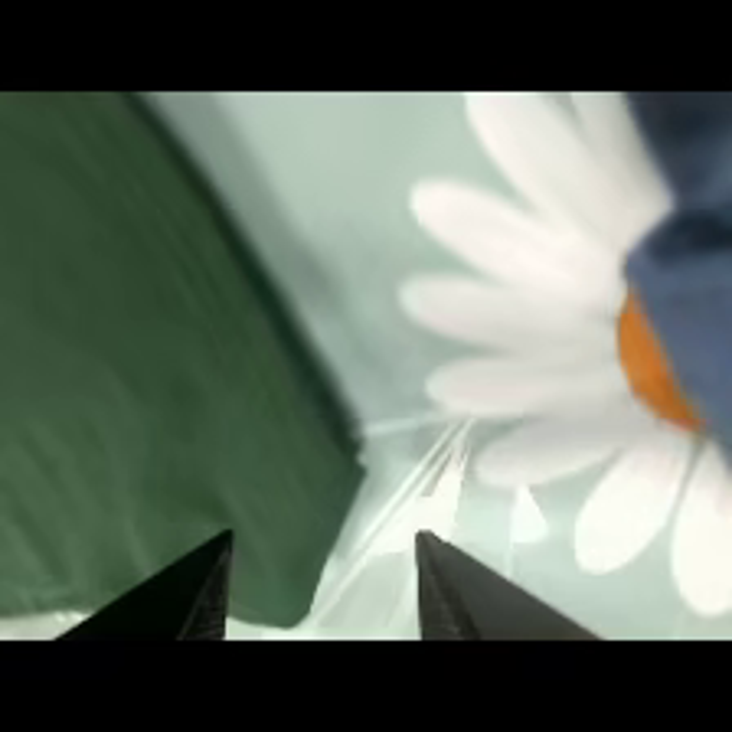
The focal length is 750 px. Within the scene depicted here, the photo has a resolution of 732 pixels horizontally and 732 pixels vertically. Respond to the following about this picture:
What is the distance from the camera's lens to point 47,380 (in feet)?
0.90

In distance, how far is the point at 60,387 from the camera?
275mm

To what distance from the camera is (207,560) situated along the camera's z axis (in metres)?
0.17

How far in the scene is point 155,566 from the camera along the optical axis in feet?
1.06
